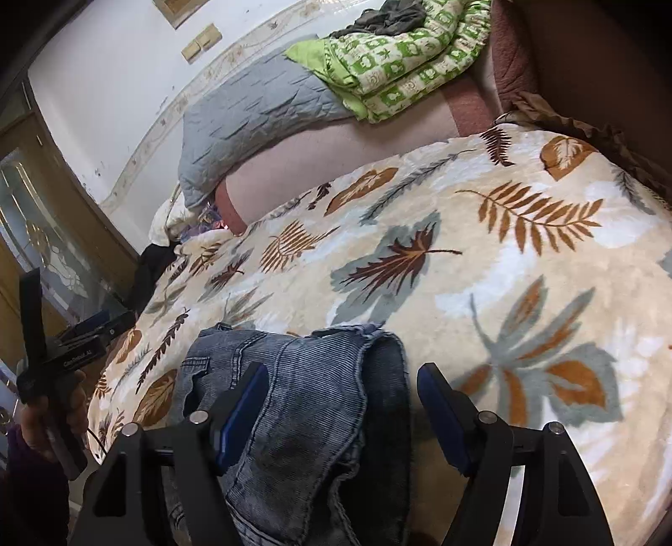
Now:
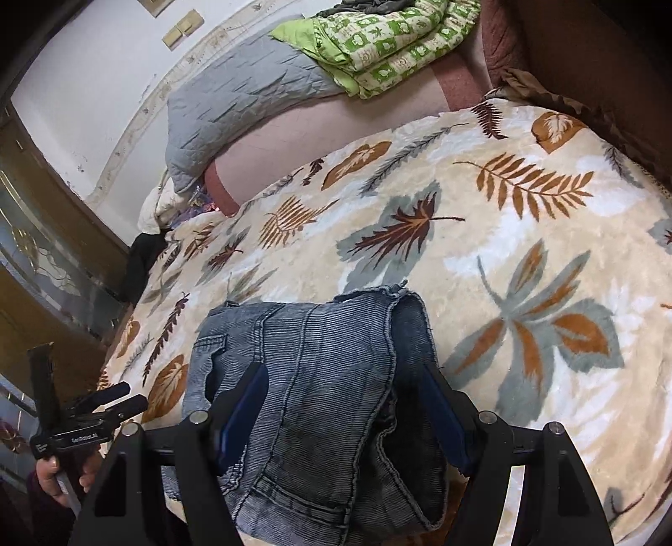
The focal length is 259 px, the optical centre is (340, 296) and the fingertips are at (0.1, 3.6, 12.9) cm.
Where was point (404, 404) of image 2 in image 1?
[369, 450]
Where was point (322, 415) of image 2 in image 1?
[286, 450]
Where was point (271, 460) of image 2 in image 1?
[234, 486]
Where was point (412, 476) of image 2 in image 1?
[368, 523]
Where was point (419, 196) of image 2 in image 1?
[417, 227]
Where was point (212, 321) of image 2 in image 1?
[200, 343]
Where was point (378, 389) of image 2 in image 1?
[344, 431]
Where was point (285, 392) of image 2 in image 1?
[255, 423]
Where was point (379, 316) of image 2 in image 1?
[351, 357]
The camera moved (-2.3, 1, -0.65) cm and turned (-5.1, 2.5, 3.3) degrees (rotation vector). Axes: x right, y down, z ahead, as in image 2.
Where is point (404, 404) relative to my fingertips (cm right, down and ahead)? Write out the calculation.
In image 1: (369, 450)
Lens distortion: large, but it mostly cancels out here
With the camera's turn undone = (369, 450) rotated by (5.1, -2.5, -3.3) degrees = (364, 418)
Shift in x = 364 − 404 = -40 px
Pixels from centre = 364 − 340 = 24 px
Depth = (focal length × move right − pixels from centre × move ahead) ÷ shift = (259 × (-2.3) − 24 × (-0.65)) ÷ (-40) = (-595.7 − (-15.6)) ÷ (-40) = -580.1 ÷ (-40) = 14.5 cm
Right of the camera ≈ 3.9 cm
Down from the camera ≈ 6.6 cm
Offset = (right, down, depth) − fingertips = (3.9, 6.6, 14.5) − (0.1, 3.6, 12.9) = (3.8, 3.0, 1.6) cm
Between the fingers? no
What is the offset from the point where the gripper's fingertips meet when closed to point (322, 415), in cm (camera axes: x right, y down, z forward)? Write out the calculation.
In image 1: (286, 450)
Lens distortion: too large to triangulate
Depth ≈ 15.0 cm
Right of the camera ≈ -1.2 cm
Down from the camera ≈ 7.5 cm
Offset = (right, down, depth) − fingertips = (-1.2, 7.5, 15.0) − (0.1, 3.6, 12.9) = (-1.3, 3.9, 2.1) cm
Between the fingers? no
